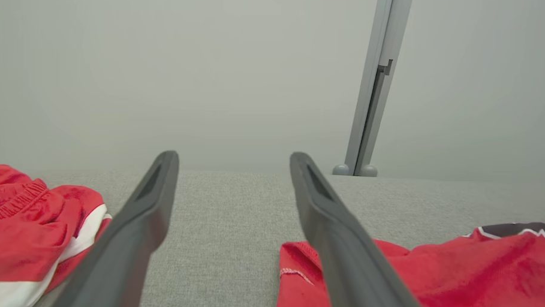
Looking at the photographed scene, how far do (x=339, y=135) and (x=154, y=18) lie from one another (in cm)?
49.3

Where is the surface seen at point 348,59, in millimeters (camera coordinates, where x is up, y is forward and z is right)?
(204, 650, 165)

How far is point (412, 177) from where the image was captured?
2.603ft

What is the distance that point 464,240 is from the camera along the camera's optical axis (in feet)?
0.893

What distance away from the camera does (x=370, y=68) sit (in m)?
0.664

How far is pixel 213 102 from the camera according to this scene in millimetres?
669

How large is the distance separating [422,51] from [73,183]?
708mm

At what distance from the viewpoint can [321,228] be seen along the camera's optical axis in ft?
0.266

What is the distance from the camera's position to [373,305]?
61 millimetres

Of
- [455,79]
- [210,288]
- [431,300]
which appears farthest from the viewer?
[455,79]

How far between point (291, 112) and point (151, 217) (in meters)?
0.633

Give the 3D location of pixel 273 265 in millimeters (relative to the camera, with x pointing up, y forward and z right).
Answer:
(-102, 274, 1)

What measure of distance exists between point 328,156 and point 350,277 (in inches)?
27.30

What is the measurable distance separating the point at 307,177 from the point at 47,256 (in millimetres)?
231

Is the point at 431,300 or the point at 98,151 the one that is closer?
the point at 431,300

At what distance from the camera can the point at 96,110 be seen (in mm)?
657

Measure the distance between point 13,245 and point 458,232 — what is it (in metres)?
0.425

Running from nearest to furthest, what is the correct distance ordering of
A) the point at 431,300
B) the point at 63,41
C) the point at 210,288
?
the point at 431,300 → the point at 210,288 → the point at 63,41

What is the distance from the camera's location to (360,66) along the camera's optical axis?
0.659m

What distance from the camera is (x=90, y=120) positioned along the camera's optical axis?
0.667 m

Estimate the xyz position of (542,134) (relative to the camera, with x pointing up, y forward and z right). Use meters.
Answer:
(0.048, 0.756, 0.657)

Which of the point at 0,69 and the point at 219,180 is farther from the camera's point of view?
the point at 0,69

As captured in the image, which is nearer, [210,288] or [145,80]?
[210,288]
